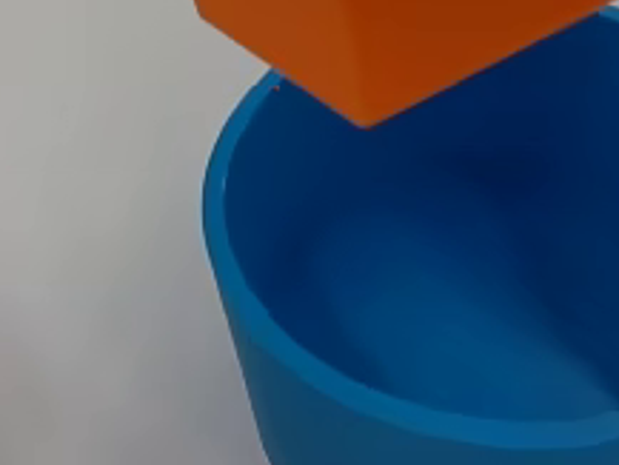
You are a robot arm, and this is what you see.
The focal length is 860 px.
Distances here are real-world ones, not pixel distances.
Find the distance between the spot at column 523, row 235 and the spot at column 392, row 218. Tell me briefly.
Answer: Roughly 52 millimeters in a straight line.
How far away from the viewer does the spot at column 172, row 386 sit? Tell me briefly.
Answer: It's about 333 millimeters away.
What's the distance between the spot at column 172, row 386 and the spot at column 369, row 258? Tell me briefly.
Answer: They're about 94 millimeters apart.
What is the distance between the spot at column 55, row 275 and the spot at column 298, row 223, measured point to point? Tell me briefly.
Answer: My estimate is 117 millimeters.
